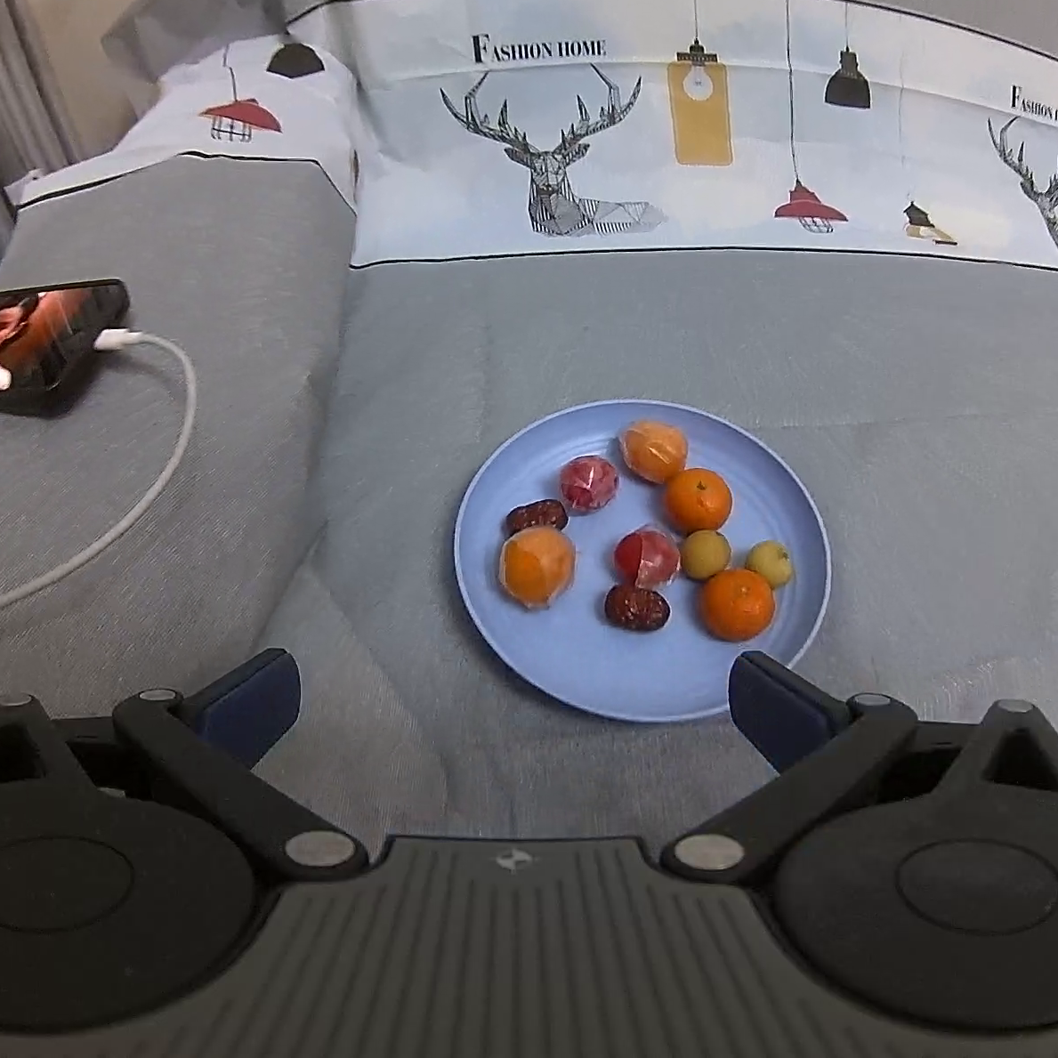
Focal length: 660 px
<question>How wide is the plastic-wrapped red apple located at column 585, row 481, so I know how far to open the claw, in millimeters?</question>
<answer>Somewhere near 32 millimeters.</answer>
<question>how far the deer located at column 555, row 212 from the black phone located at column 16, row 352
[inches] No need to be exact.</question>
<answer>~18 inches</answer>
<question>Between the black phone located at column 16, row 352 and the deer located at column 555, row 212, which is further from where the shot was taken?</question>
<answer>The deer.</answer>
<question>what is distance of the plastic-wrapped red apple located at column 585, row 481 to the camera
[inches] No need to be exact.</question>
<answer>I'd say 14 inches.</answer>
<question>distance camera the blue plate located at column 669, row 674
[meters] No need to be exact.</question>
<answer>That's 0.31 meters.</answer>
